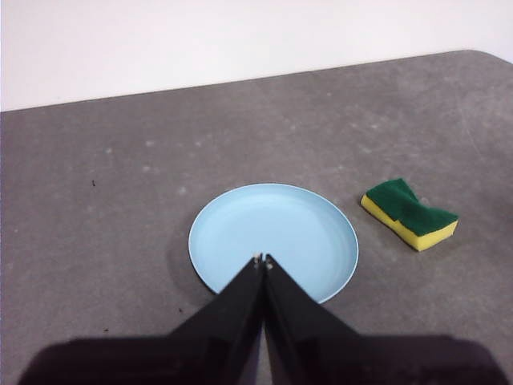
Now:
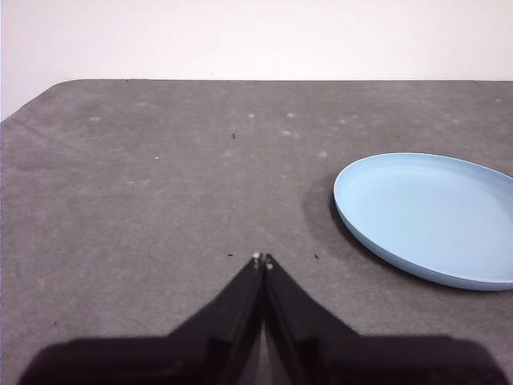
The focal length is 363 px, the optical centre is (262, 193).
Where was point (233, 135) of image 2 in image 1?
[93, 183]
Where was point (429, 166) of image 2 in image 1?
[267, 193]
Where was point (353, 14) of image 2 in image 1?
[193, 24]
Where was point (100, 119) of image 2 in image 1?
out of view
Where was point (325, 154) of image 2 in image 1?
[183, 190]
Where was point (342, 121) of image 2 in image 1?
[198, 144]
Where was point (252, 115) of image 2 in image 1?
[109, 151]
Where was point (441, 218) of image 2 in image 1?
[275, 245]
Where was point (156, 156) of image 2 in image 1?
[15, 228]
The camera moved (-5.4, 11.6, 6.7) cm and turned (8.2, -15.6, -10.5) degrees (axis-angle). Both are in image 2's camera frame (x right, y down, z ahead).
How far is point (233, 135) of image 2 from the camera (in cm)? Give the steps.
In image 1: (93, 183)
Lens distortion: small
Corrected for the turn = (93, 183) rotated by (-8.2, 15.6, 10.5) degrees = (201, 214)
Disparity in y = 214 - 135 = 79 px
Pixels from centre = 214 - 193 = 21 px
Depth = (focal length · move down - pixels from centre · move ahead) / disparity = (363 · 11.6 - 21 · 6.7) / 79 = (4210.8 - 140.7) / 79 = 4070.1 / 79 = 51.5 cm
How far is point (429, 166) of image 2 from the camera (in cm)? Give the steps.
In image 1: (267, 193)
Lens distortion: small
Corrected for the turn = (267, 193) rotated by (-8.2, 15.6, 10.5) degrees = (364, 257)
Disparity in y = 257 - 166 = 91 px
Pixels from centre = 257 - 193 = 64 px
Depth = (focal length · move down - pixels from centre · move ahead) / disparity = (363 · 11.6 - 64 · 6.7) / 91 = (4210.8 - 428.8) / 91 = 3782 / 91 = 41.6 cm
